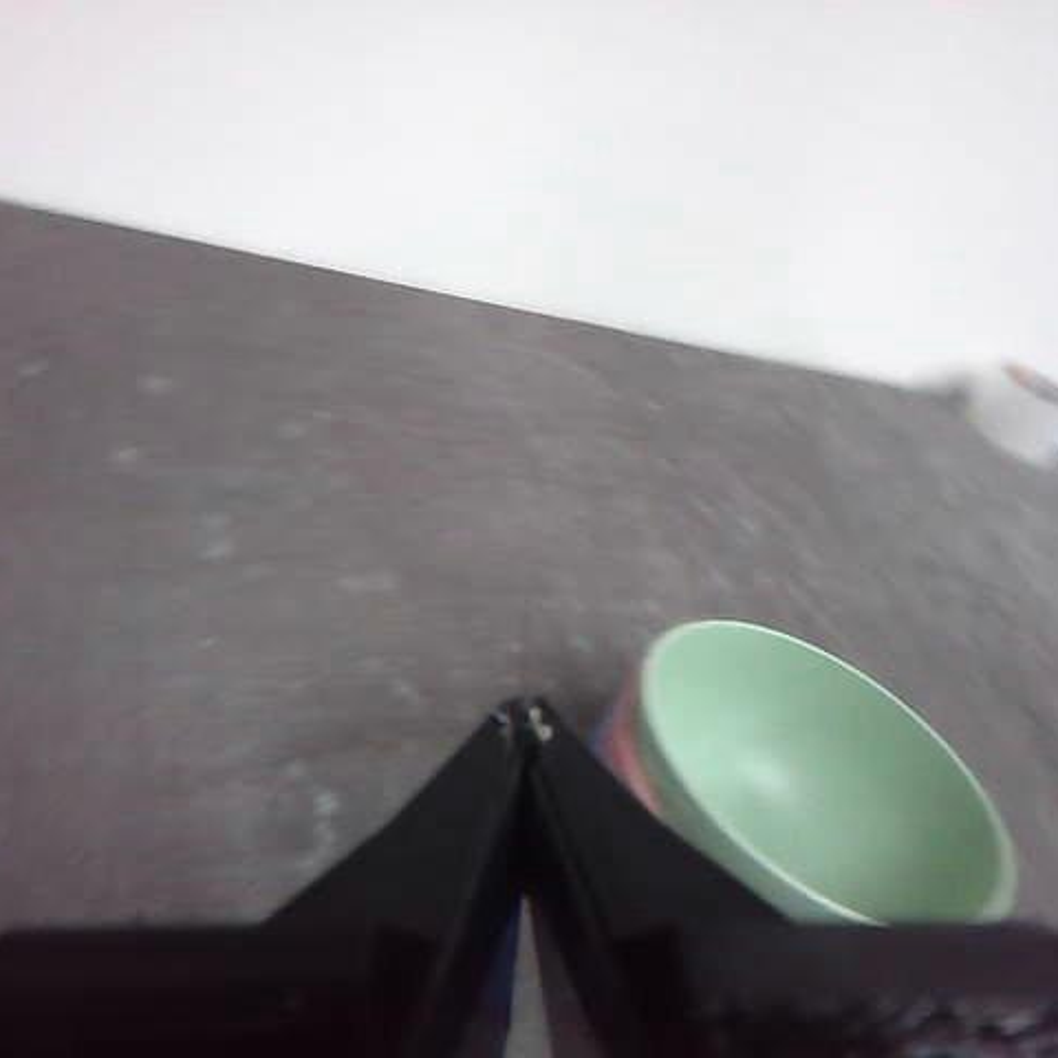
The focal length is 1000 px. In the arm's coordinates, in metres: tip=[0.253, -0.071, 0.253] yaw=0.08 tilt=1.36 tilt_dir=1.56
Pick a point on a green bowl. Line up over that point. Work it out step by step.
Green bowl: pixel (787, 765)
Going straight down, the gripper lands: below the image
Gap right in the image ~ 0.203 m
Gap up in the image ~ 0.225 m
Image right, in the arm's axes = (cos(yaw), sin(yaw)) = (cos(0.08), sin(0.08)) = (0.997, 0.080)
Image up, in the arm's axes = (-sin(yaw), cos(yaw)) = (-0.080, 0.997)
Move = gap right * image right + gap up * image up = 0.203 * (0.997, 0.080) + 0.225 * (-0.080, 0.997) = (0.184, 0.241) m
New position = tip + move = (0.253, -0.071) + (0.184, 0.241) = (0.437, 0.170) m
Distance to move = sqrt(0.184**2 + 0.241**2) = 0.303 m
Lined up already (within 0.02 m)? 0.303 >= 0.02, so no
